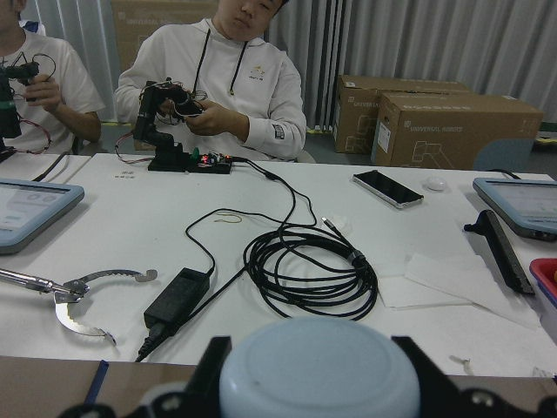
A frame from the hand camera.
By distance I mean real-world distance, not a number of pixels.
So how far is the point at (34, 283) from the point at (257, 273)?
Approximately 0.33m
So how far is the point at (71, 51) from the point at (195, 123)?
Approximately 0.55m
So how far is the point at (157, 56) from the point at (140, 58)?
Approximately 0.07m
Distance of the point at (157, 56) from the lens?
Approximately 1.31m
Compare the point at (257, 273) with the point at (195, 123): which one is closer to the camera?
The point at (257, 273)
